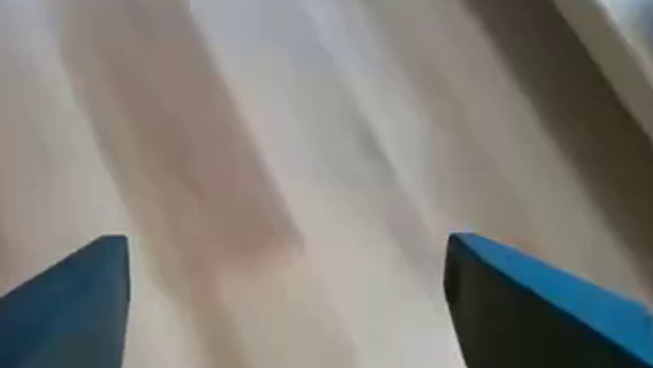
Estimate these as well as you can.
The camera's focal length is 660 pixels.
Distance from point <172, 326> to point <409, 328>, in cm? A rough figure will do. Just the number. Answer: 7
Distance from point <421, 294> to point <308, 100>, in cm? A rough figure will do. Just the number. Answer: 7
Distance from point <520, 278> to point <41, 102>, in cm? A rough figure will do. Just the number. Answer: 12
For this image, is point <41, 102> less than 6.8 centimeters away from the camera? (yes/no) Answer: No.
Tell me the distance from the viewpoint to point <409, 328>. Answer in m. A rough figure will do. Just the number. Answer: 0.19
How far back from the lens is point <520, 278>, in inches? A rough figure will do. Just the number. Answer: 4
